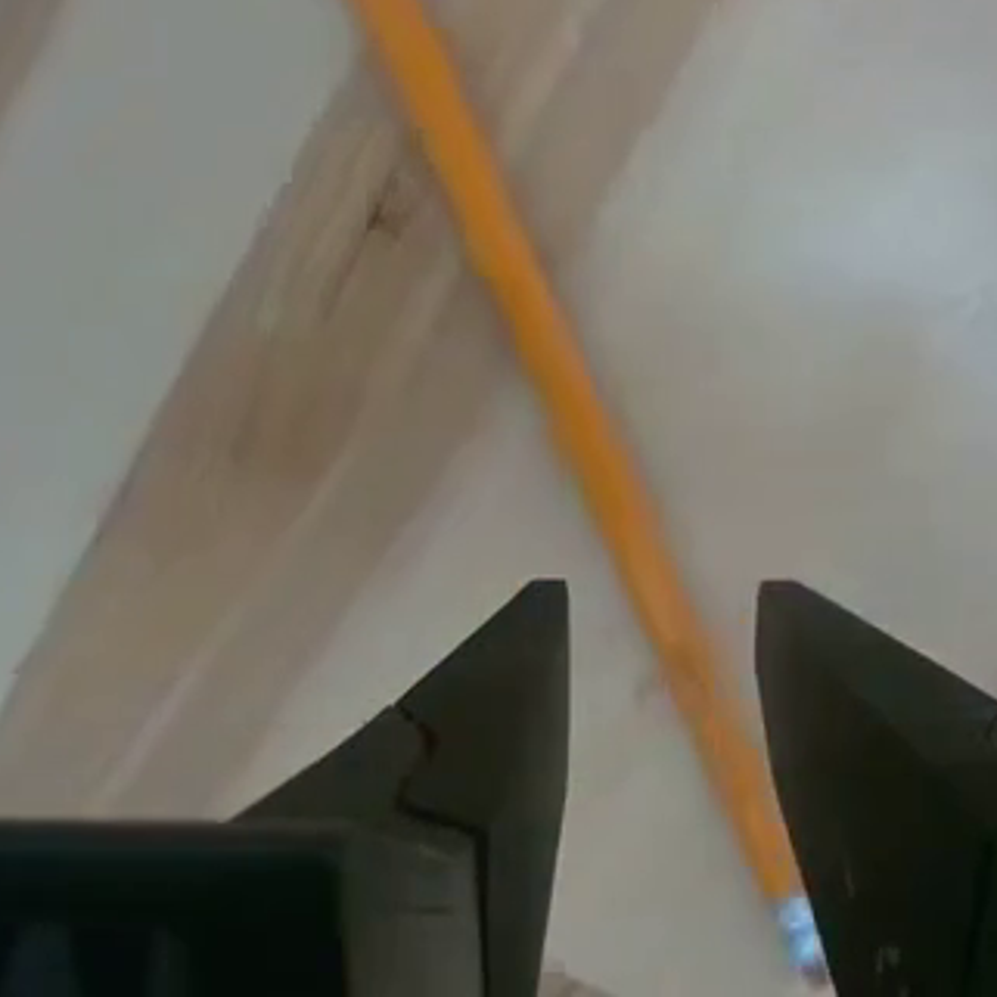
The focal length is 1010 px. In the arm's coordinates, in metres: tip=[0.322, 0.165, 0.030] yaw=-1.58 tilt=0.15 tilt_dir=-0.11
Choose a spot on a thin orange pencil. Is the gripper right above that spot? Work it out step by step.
Thin orange pencil: pixel (538, 346)
Where the gripper would land: (636, 515)
Offset right in the image ≈ -0.014 m
Offset up in the image ≈ 0.025 m
Image right, in the arm's axes = (cos(yaw), sin(yaw)) = (cos(-1.58), sin(-1.58)) = (-0.009, -1.000)
Image up, in the arm's axes = (-sin(yaw), cos(yaw)) = (1.000, -0.009)
Move = offset right × image right + offset up × image up = -0.014 × (-0.009, -1.000) + 0.025 × (1.000, -0.009) = (0.025, 0.014) m
New position = tip + move = (0.322, 0.165) + (0.025, 0.014) = (0.347, 0.179) m
Length of the move = √(0.025² + 0.014²) = 0.029 m
Lined up (within 0.02 m)? 0.029 ≥ 0.02, so no
